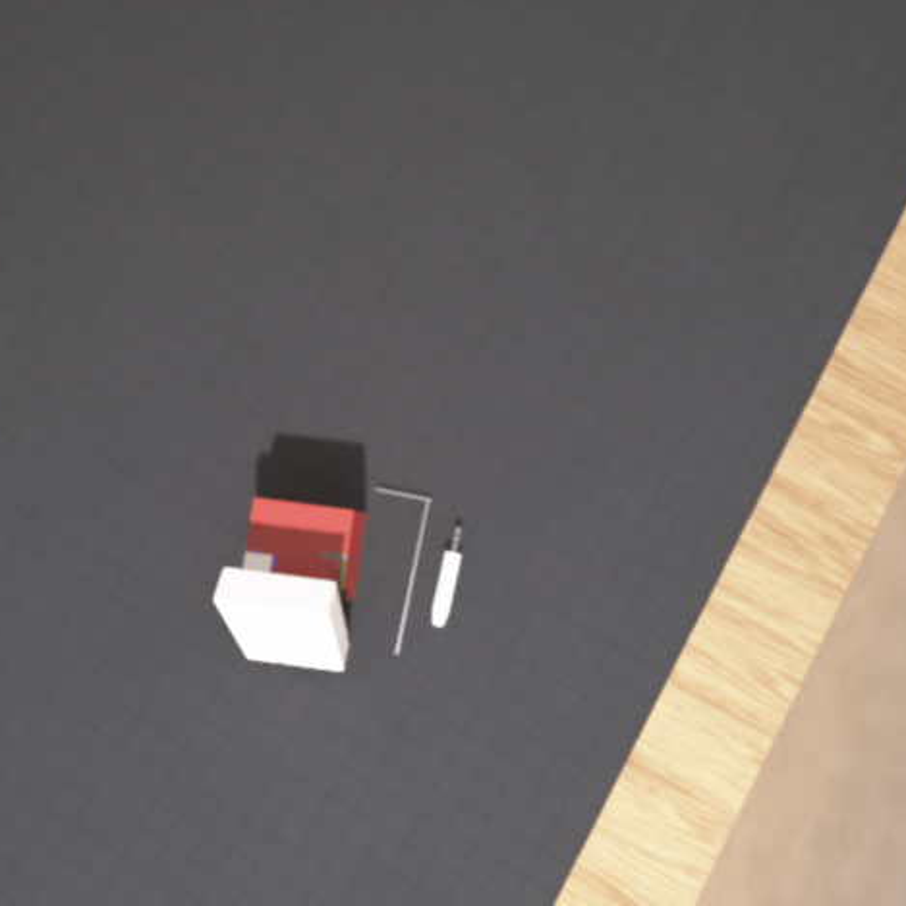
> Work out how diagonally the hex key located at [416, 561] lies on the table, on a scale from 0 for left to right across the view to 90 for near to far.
79 deg
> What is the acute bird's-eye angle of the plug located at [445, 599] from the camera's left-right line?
78 deg
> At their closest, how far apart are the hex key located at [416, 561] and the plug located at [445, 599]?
0.013 m
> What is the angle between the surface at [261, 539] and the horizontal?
0 deg
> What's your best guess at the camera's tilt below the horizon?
83 deg
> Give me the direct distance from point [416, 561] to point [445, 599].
0.026 m
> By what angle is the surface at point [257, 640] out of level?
62 deg
